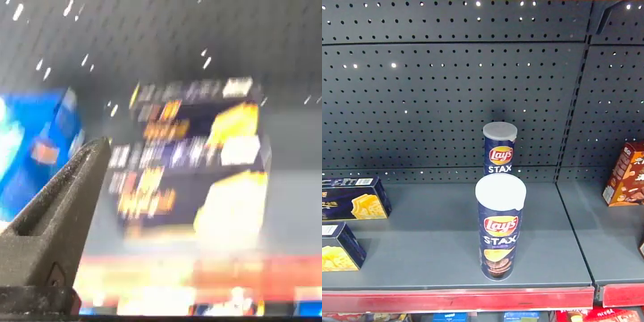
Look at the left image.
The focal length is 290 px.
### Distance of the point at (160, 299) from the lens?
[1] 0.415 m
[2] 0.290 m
2

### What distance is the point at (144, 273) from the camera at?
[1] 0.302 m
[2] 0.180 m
1

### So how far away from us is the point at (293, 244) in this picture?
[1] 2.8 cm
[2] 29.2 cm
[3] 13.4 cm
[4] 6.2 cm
2

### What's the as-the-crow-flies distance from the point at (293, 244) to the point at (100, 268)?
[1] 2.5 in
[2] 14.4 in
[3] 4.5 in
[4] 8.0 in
4

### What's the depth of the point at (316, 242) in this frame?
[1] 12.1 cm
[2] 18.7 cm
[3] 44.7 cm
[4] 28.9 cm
4

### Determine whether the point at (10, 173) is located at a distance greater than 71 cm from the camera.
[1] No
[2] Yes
1

